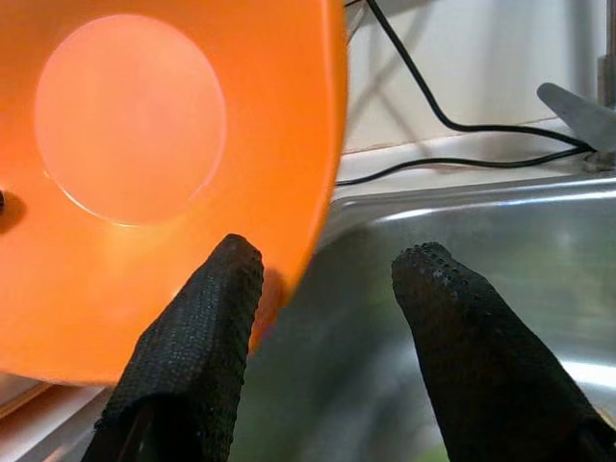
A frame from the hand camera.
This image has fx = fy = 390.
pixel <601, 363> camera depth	0.327 metres
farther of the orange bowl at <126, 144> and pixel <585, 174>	Pixel <585, 174>
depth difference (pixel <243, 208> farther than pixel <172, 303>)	0.086 metres
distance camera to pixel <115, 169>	0.178 metres
